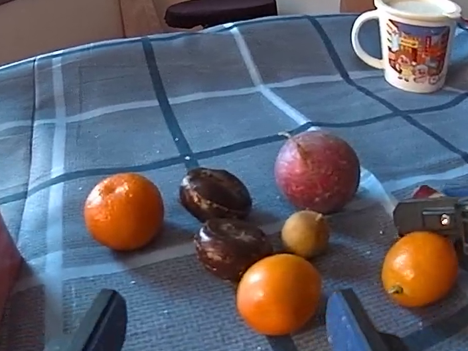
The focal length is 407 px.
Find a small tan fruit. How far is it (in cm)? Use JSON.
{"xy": [304, 234], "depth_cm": 20.4}
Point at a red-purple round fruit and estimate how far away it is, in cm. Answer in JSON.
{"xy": [316, 171], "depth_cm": 22.0}
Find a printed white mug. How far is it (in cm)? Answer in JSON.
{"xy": [416, 49], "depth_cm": 36.8}
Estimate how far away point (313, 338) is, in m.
0.171
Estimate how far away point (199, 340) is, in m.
0.175
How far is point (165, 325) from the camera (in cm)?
18.2
